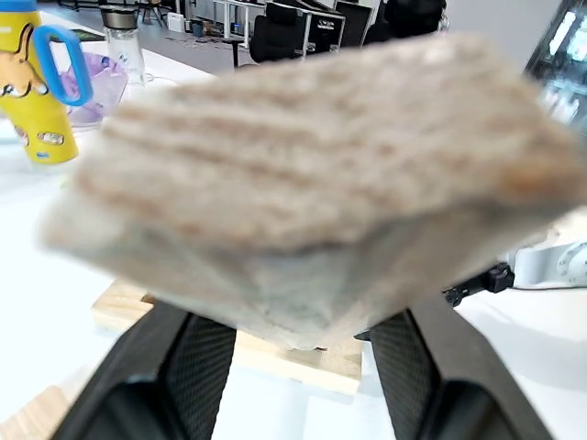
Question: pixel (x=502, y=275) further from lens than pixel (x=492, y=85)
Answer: yes

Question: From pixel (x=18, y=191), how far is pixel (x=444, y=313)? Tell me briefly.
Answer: approx 0.526 m

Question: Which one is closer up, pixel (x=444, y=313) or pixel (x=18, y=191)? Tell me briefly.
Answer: Pixel (x=444, y=313).

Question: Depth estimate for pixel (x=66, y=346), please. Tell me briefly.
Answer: Depth: 0.233 m.

